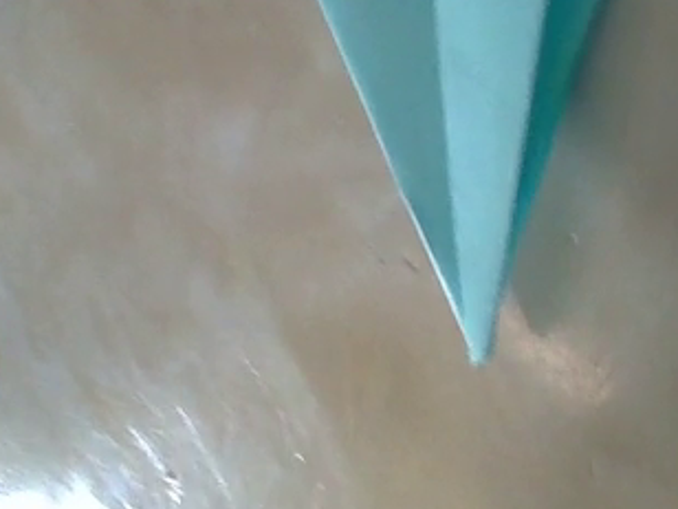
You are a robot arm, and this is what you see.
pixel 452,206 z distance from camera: 0.09 meters.
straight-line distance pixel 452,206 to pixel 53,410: 0.11 meters.
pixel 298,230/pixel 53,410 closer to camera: Pixel 298,230.
